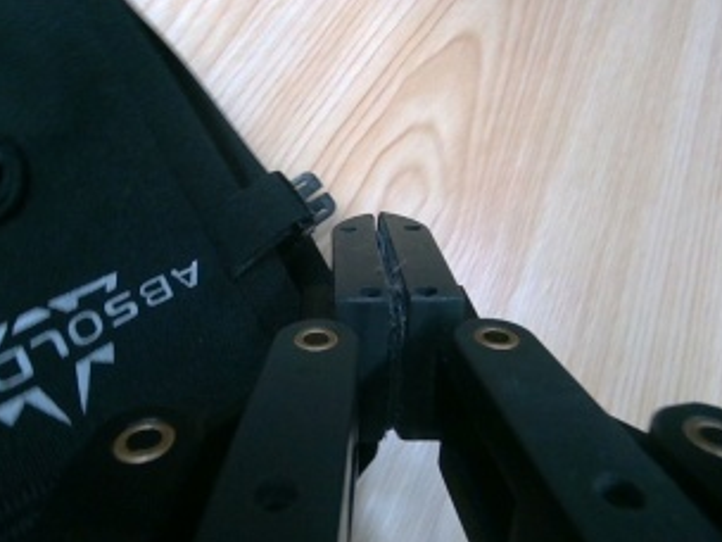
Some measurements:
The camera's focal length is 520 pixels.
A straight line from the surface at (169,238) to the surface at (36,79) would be 4.2 centimeters long.
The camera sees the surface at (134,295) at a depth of 9.0 centimeters.
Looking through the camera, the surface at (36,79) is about 9.7 centimeters away.
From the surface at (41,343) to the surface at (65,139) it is 3.9 centimeters.
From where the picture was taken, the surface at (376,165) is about 12.9 centimeters away.
